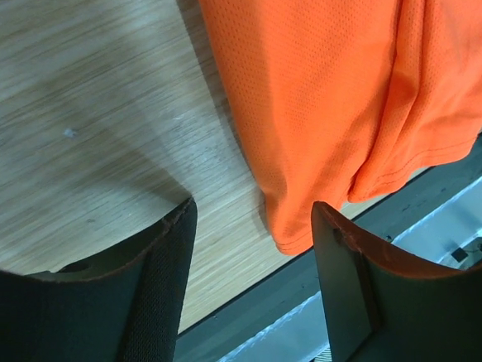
The orange t-shirt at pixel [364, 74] is positioned to the gripper's right.
Along the gripper's pointing direction, the orange t-shirt lies ahead of the fingertips by 40 millimeters.
